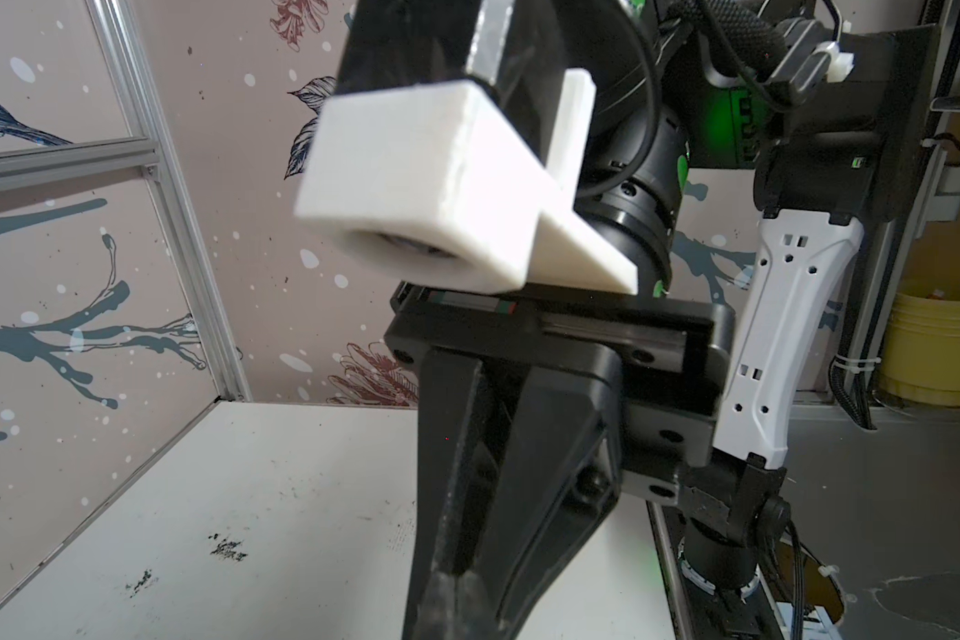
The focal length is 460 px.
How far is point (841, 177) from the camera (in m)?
0.342
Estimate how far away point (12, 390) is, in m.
0.570
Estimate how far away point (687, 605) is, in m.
0.439
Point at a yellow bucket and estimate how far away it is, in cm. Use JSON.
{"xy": [943, 337], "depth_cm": 57.6}
